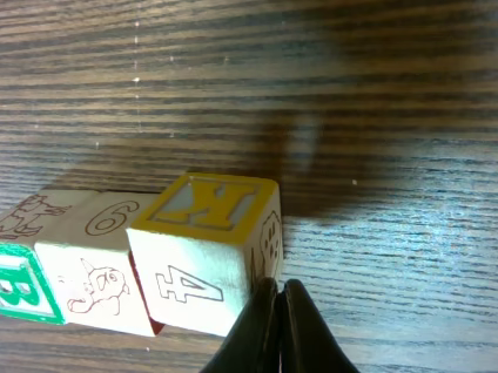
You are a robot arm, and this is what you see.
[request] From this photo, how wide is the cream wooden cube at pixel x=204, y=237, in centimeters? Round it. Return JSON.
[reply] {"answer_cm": 4}
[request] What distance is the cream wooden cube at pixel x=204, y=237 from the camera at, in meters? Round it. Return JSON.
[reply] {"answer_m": 0.08}
